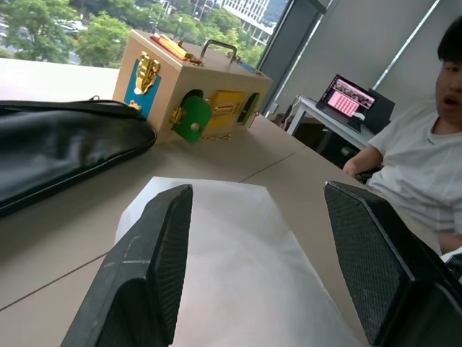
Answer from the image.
> The white fabric at x=254, y=292 is the destination. Which way should the laptop at x=345, y=101 be pushed: left or right?
left
> Can you tell whether the laptop at x=345, y=101 is farther from the camera or closer to it than the white fabric at x=254, y=292?
farther
> Does the laptop at x=345, y=101 exceed the width that fits between gripper fingers opened to 0.11 m? Yes or no?
yes
> Which way in the image, up or down, should the robot move the white fabric at x=254, y=292 to put it at the laptop at x=345, y=101?
up
